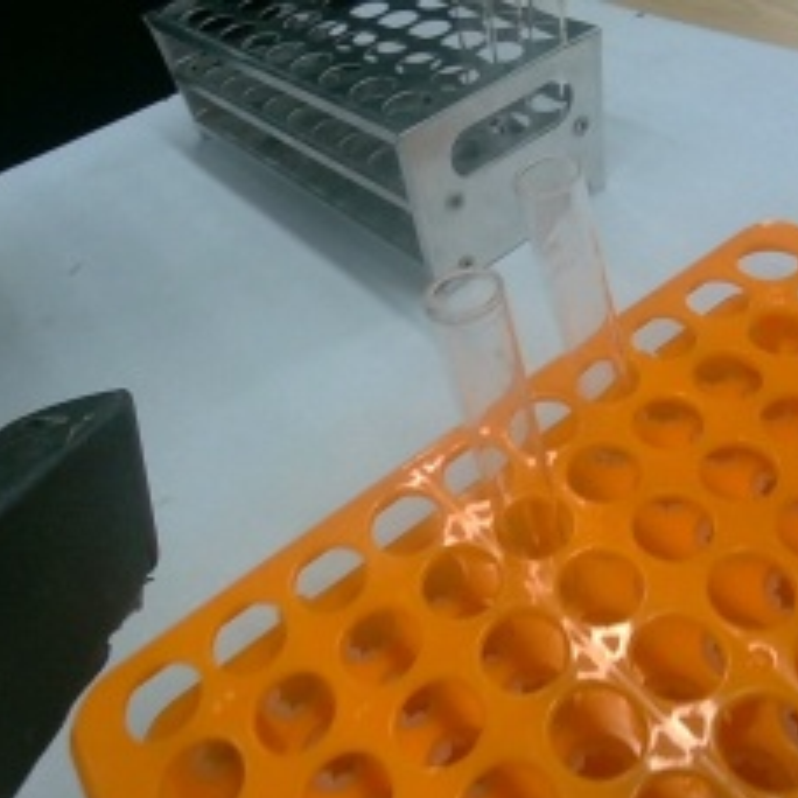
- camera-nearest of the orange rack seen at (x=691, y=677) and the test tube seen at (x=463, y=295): The test tube
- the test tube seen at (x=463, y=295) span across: 0.5 inches
